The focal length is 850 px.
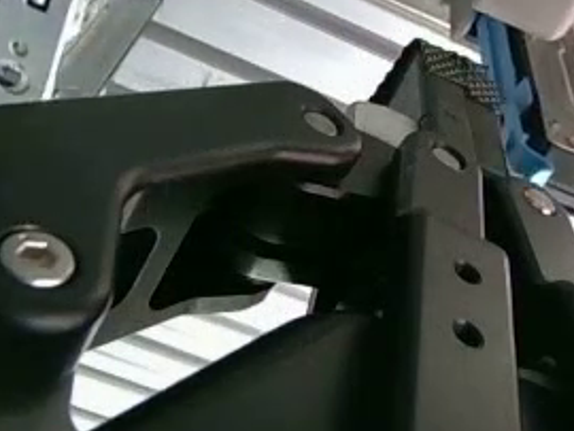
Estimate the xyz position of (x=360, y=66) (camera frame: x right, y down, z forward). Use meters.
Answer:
(0.035, -0.070, 0.392)

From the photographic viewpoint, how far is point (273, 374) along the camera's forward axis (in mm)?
79

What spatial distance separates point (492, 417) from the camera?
7.4cm

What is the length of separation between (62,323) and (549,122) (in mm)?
189

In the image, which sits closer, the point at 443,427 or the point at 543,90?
the point at 443,427

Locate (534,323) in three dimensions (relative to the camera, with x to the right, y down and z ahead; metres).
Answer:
(0.031, 0.013, 0.103)

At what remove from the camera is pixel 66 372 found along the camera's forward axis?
0.077 m

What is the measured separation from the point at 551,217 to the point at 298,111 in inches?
1.59

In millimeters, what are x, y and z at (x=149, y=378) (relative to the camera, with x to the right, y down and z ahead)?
(-83, 100, 542)

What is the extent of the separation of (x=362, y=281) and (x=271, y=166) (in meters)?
0.019

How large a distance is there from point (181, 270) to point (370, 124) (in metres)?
0.041

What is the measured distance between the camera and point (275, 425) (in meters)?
0.074

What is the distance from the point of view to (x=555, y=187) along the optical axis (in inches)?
9.13

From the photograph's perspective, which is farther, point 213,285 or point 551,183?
point 551,183

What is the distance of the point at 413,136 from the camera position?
0.124 metres

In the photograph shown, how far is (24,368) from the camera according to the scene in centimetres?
7.3

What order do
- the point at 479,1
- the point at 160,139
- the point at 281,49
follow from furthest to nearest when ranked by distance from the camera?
the point at 281,49
the point at 479,1
the point at 160,139

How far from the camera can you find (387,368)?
0.263ft

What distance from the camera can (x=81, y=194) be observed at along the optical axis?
0.083 m

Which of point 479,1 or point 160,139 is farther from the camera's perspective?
point 479,1

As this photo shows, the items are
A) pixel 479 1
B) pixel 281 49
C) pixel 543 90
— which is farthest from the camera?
pixel 281 49

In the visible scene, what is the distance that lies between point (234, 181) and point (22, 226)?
0.029m
